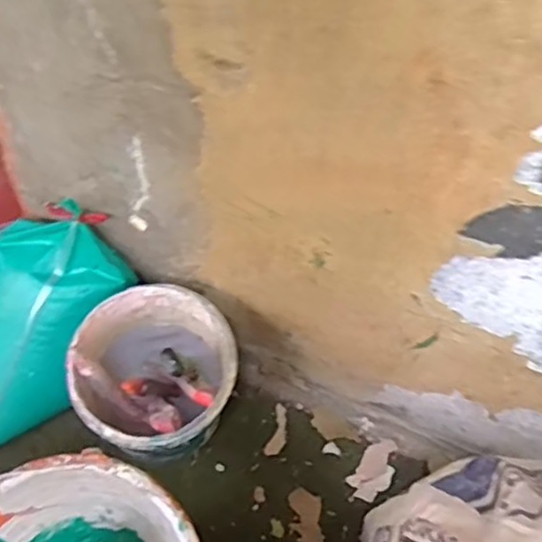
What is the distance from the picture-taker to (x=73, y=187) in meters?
0.67

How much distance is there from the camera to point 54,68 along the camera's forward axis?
1.705 ft

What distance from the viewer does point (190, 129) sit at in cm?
52.1

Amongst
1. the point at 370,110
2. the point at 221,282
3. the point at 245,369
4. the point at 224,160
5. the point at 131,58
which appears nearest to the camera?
the point at 370,110

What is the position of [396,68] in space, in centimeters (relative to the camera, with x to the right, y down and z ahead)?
(7.4, -12.0, 38.9)

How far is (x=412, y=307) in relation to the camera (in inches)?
23.45

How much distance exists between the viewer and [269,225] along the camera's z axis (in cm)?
59.3

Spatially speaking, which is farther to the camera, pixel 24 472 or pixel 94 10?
pixel 24 472

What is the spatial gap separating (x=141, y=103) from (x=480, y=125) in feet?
0.84

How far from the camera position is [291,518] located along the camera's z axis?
2.517ft

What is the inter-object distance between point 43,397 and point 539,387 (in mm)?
541

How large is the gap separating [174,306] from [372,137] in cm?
36.4

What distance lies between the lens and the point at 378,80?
0.40 meters

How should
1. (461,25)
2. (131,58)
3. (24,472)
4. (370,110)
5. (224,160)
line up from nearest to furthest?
1. (461,25)
2. (370,110)
3. (131,58)
4. (224,160)
5. (24,472)

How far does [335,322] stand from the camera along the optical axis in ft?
2.25

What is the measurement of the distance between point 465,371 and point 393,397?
0.13 meters

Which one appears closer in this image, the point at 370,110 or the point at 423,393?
the point at 370,110

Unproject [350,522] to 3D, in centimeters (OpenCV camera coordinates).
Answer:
(9.0, 28.3, 76.5)

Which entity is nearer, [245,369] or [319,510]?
[319,510]

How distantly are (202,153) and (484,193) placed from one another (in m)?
0.23

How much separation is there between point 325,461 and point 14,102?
1.713 feet

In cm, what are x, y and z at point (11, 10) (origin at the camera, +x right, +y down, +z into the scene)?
(-19.5, -19.6, 48.7)

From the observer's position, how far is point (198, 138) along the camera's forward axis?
52.6cm
